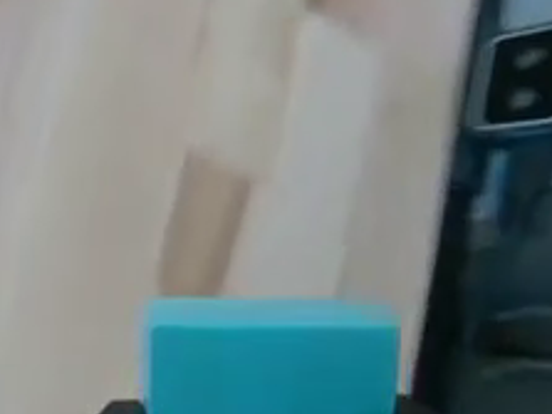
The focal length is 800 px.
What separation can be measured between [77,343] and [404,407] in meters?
0.165

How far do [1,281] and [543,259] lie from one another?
0.251 metres

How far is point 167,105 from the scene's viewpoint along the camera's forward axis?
274 mm

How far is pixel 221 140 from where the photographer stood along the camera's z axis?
28.7 cm

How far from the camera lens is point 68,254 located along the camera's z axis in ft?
0.806

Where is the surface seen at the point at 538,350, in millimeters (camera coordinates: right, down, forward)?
(120, 67, 378)

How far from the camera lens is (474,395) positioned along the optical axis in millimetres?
363

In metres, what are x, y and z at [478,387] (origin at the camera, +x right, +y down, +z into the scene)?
(0.091, 0.082, 0.366)

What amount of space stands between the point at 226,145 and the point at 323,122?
4.7cm

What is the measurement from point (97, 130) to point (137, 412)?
17.3cm

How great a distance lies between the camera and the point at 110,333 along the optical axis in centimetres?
25.2

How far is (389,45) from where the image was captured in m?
0.345

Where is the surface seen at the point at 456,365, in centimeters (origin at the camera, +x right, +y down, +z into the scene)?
(7.9, 7.0, 35.8)

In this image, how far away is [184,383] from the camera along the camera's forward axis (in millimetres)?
92

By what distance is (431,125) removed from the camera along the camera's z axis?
35.8 cm

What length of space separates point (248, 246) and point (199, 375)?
199 mm

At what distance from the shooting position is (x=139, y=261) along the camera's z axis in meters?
0.262

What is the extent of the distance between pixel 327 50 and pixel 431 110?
2.44 inches
